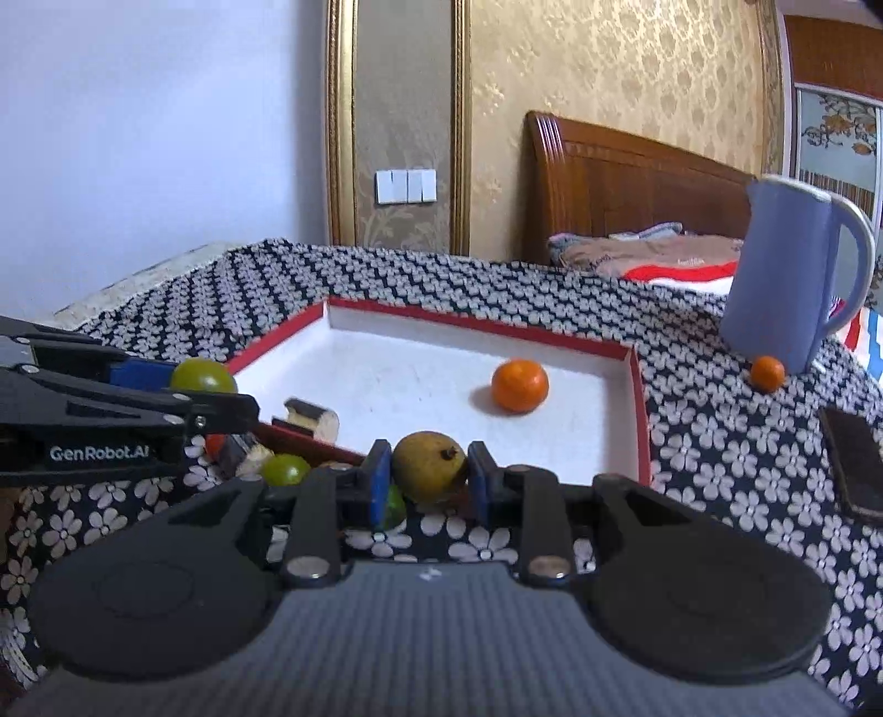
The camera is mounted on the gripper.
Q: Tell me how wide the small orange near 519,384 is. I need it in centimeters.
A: 4.4 cm, roughly.
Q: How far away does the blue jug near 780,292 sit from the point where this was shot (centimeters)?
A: Maybe 35.6 cm.
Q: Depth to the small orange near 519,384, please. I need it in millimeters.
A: Somewhere near 303 mm.
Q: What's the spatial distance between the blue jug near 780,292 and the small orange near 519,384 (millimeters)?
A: Around 370 mm, point to point.
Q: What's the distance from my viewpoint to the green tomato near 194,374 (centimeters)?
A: Around 17.1 cm.
